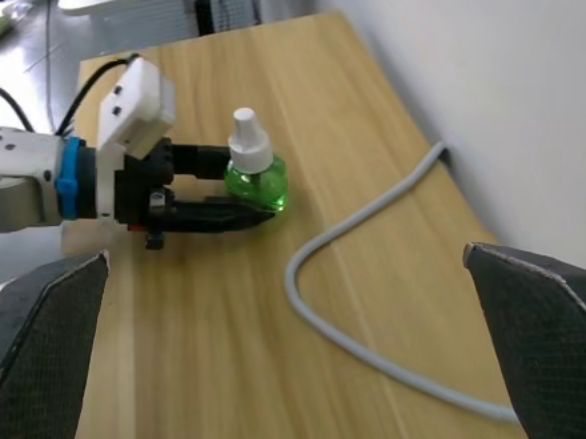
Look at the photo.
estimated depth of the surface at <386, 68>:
49.7 cm
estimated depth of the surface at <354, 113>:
43.2 cm
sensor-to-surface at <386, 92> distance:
44.8 cm
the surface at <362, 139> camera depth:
41.1 cm
